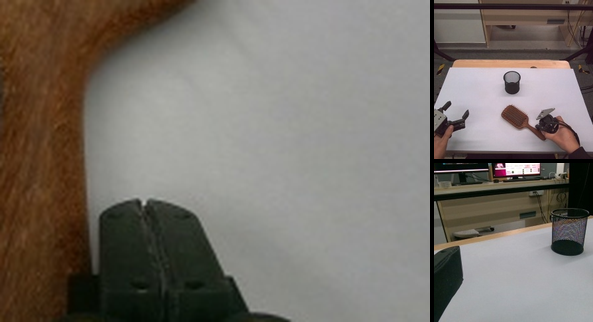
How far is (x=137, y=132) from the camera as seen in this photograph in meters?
0.12

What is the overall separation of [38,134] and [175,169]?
0.03 meters

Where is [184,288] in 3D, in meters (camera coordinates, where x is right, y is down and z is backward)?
(-0.004, 0.018, -0.075)

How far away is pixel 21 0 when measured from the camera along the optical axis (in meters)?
0.12

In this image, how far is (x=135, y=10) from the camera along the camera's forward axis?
4.73 inches

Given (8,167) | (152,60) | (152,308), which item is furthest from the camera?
(152,60)

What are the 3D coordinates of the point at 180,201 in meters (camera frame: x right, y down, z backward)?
(-0.008, 0.009, -0.120)

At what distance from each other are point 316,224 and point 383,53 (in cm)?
4.5

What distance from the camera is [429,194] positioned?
0.13m

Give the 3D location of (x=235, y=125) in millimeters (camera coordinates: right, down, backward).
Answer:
(4, -8, -128)

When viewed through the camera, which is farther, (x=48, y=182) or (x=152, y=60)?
(x=152, y=60)

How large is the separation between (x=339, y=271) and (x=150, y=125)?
5.2 cm

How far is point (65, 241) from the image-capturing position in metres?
0.09

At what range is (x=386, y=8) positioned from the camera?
0.473 feet

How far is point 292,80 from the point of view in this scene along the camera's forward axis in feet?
0.44

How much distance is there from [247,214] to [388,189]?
0.105 ft

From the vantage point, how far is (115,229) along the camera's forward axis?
8.9 centimetres

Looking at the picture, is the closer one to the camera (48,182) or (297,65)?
(48,182)

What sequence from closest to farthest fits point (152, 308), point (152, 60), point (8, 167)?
point (152, 308) → point (8, 167) → point (152, 60)

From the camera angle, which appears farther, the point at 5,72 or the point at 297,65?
the point at 297,65

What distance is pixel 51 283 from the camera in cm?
8.6
